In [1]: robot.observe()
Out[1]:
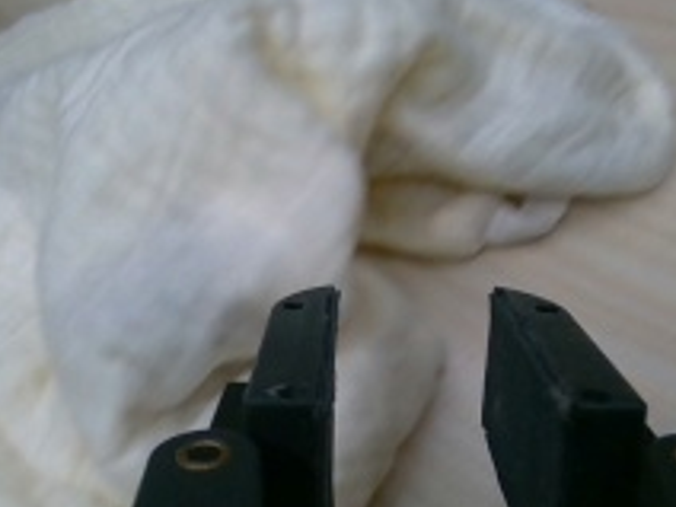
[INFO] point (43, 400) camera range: 16.3 cm
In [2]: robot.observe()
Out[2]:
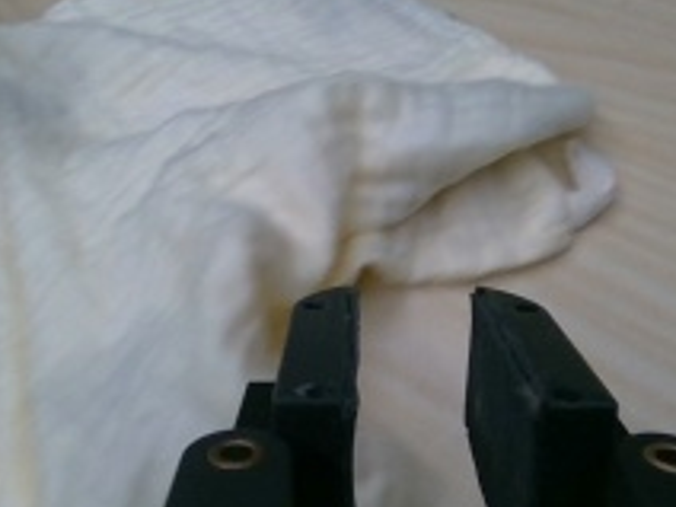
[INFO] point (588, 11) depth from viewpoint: 24.1 cm
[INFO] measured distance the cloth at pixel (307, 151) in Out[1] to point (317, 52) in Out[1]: 2.4 cm
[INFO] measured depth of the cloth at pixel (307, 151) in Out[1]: 15.1 cm
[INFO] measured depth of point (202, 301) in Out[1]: 13.3 cm
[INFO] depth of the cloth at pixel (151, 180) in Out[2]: 21.4 cm
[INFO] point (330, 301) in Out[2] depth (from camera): 9.9 cm
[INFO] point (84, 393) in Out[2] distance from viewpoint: 18.0 cm
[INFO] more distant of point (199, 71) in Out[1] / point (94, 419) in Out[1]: point (199, 71) in Out[1]
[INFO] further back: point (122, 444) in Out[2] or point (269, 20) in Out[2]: point (269, 20) in Out[2]
